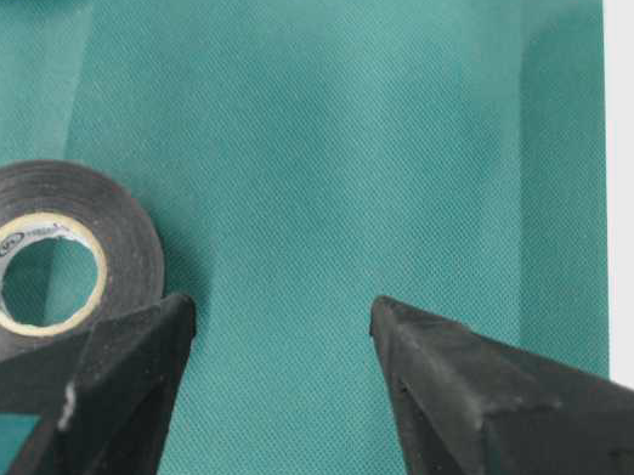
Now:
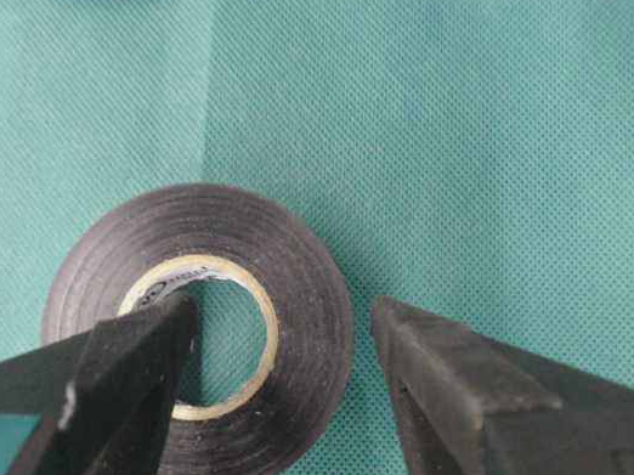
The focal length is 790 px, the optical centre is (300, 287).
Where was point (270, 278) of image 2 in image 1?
[105, 237]
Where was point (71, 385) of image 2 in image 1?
on the gripper
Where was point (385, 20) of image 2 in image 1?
[219, 61]
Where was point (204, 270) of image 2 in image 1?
[55, 228]
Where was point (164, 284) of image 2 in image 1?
[22, 236]
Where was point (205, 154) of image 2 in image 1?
[68, 143]
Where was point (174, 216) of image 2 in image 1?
[35, 182]
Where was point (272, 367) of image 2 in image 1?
[98, 302]
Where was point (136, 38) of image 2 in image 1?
[23, 46]
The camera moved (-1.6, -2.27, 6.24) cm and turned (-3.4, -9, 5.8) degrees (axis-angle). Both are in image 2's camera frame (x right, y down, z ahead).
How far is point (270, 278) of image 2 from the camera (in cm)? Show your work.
Same point in image 1: (105, 237)
Lens distortion: small
Without the rotation = (105, 237) rotated by (3.4, 9, -5.8) degrees = (226, 205)
Disparity in y = 205 - 278 = -73 px
Pixels from centre = 205 - 287 = -82 px
Depth = (focal length * move down - pixels from centre * move ahead) / disparity = (790 * (-2.27) - (-82) * 6.24) / (-73) = (-1793.3 - (-511.68)) / (-73) = -1281.62 / (-73) = 17.6 cm
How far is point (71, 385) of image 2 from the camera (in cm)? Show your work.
Same point in image 1: it moves with the camera, so can't triangulate
Depth ≈ 9.7 cm
